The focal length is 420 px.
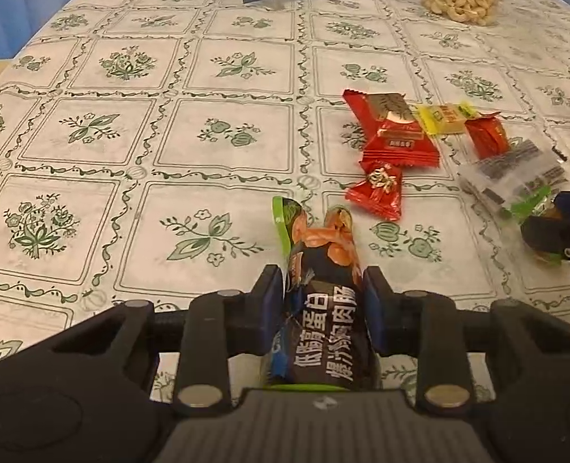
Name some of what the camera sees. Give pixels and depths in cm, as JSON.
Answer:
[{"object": "long dark snack bar", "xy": [324, 262], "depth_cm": 14.8}, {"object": "patterned tablecloth", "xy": [109, 132], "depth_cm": 26.1}]

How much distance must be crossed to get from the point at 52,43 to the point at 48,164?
18.8cm

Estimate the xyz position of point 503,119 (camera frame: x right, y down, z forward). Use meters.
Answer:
(0.175, -0.087, 0.299)

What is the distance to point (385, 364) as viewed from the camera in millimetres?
166

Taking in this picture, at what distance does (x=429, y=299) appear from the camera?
0.099m

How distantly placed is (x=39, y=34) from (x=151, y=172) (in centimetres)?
27.1

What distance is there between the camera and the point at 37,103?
279 mm

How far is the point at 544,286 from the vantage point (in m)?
0.196

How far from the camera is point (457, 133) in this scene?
0.280 meters

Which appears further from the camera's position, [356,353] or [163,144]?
[163,144]

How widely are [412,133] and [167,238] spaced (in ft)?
0.496

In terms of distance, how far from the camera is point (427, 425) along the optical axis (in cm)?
5.7

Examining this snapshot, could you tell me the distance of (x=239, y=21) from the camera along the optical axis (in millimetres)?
377

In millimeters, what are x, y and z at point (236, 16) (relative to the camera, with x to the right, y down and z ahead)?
(-52, -214, 385)

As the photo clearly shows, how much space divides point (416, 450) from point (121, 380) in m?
0.049

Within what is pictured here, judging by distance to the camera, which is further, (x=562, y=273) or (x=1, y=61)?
(x=1, y=61)

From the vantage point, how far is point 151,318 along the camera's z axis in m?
0.096
